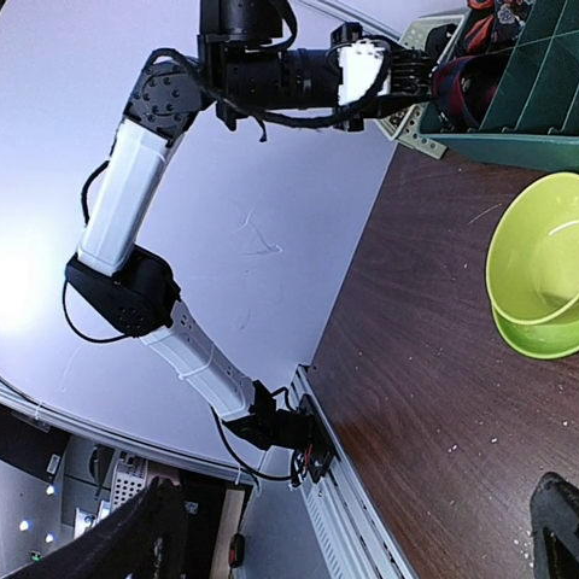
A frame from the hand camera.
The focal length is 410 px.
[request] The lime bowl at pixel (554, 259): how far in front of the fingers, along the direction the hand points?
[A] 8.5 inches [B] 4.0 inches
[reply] [A]
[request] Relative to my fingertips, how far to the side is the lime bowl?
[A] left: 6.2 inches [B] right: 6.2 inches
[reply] [B]
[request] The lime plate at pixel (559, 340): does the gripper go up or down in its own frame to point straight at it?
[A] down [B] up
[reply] [A]
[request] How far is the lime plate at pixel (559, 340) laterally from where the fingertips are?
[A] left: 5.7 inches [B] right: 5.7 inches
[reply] [B]
